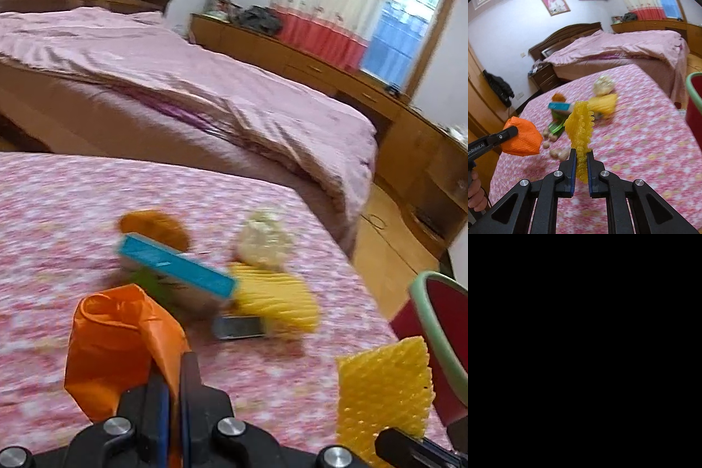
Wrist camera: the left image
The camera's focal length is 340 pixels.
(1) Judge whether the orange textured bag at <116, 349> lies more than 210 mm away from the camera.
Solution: No
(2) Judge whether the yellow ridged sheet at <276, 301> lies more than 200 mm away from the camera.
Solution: Yes
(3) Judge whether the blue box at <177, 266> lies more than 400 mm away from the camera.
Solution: No
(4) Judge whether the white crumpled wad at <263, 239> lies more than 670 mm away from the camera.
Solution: No
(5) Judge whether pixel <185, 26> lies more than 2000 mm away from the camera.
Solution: Yes
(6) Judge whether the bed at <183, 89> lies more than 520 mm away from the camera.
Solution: Yes
